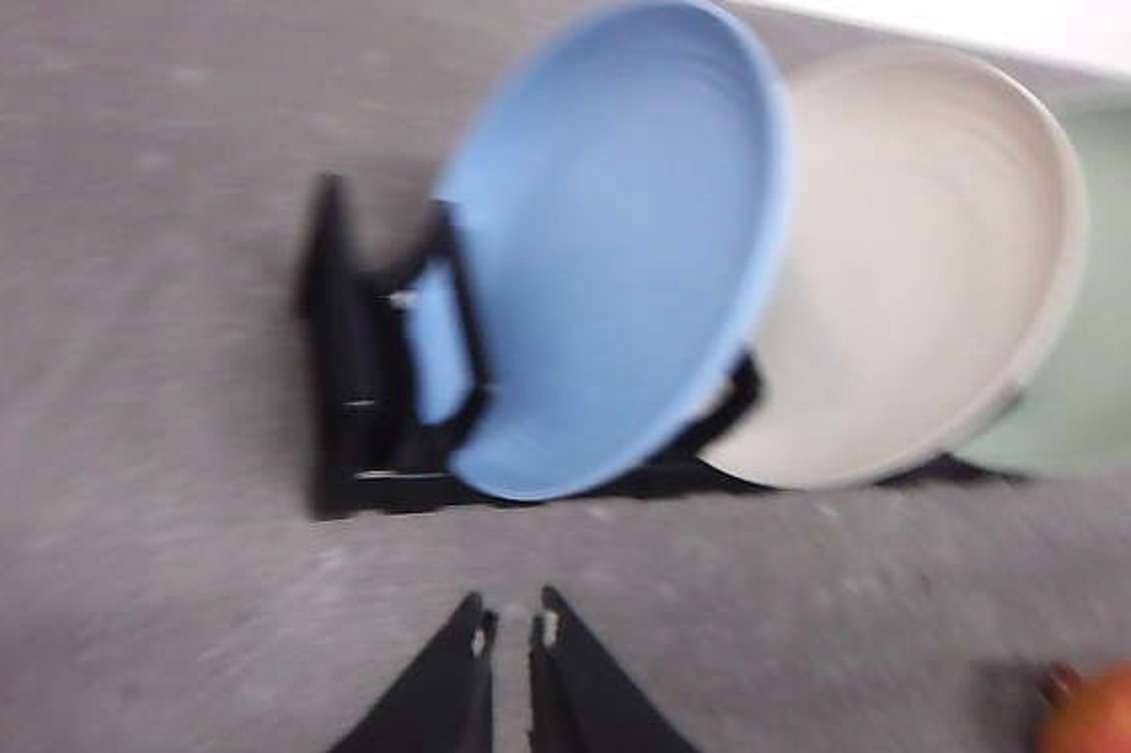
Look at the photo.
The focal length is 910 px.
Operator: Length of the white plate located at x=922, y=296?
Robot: ~186 mm
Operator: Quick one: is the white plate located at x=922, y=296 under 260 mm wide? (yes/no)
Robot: Yes
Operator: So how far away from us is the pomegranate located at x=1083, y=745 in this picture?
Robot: ~374 mm
